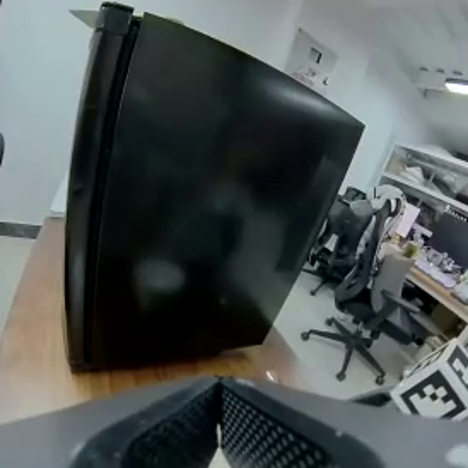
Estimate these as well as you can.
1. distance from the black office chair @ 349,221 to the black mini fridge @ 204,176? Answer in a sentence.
In the real scene, the black office chair @ 349,221 and the black mini fridge @ 204,176 are separated by 2244mm, point to point.
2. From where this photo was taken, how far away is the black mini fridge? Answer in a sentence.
The range from the camera to the black mini fridge is 289mm.
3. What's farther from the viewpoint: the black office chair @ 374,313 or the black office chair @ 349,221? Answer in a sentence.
In this photo, of the black office chair @ 374,313 and the black office chair @ 349,221, the more distant one is the black office chair @ 349,221.
